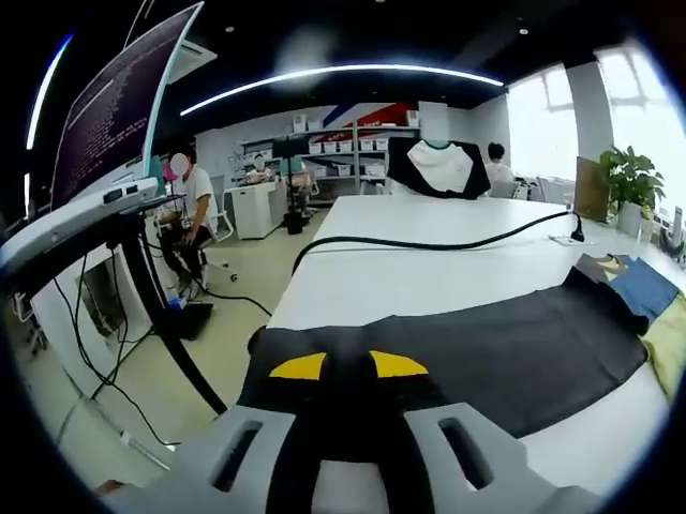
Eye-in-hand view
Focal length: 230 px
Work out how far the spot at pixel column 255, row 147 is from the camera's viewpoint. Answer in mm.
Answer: It's roughly 4837 millimetres from the lens.
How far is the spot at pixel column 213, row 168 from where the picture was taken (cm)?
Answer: 491.9 centimetres or so.
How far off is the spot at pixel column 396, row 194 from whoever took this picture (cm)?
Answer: About 86.5 centimetres from the camera.
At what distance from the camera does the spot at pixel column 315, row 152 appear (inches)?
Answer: The camera is 183.4 inches from the spot at pixel column 315, row 152.
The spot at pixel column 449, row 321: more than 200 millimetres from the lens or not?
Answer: No.
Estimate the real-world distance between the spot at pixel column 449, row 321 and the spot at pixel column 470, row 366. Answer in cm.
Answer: About 4.4 centimetres apart.
